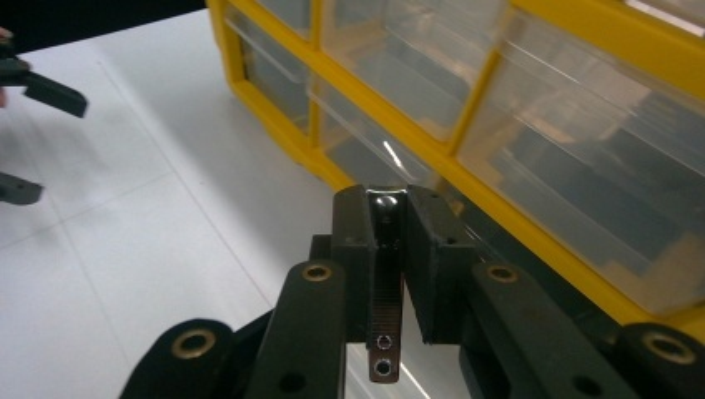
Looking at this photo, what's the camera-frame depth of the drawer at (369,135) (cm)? 23.4 cm
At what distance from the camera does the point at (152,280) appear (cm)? 26.5 cm
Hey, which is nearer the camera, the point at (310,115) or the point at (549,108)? the point at (549,108)
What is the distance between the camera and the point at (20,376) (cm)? 22.2 cm
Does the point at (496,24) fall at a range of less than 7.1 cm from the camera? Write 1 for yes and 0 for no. 0
